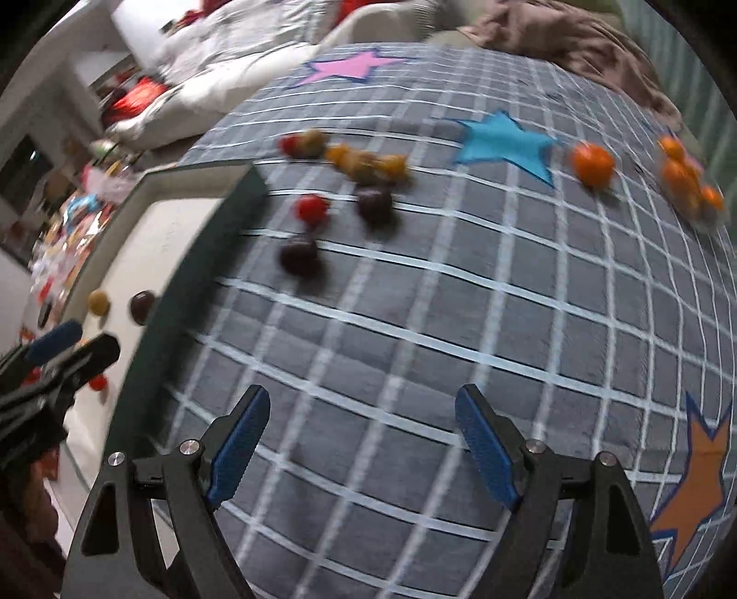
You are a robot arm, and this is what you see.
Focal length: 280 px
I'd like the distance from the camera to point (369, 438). Roughly 0.128m.
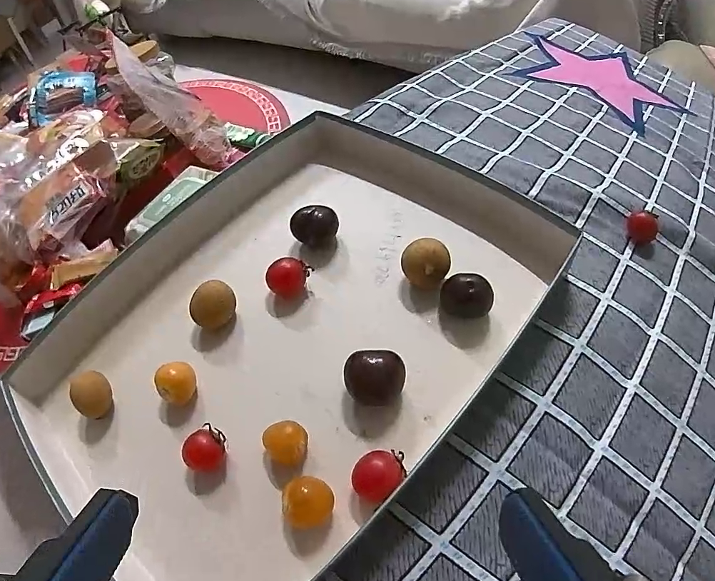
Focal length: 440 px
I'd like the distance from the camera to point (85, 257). Roughly 0.493m.
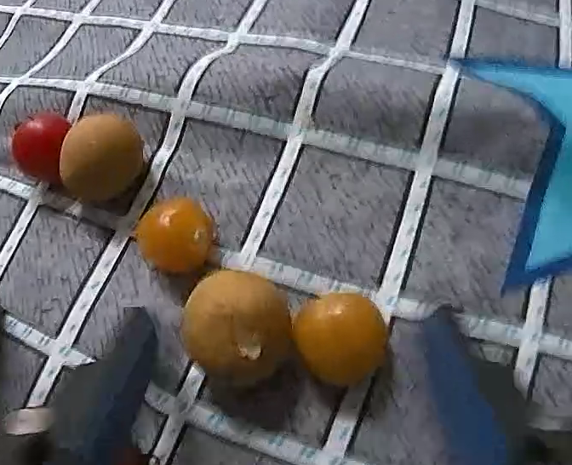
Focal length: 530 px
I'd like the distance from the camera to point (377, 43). Roughly 0.174m.
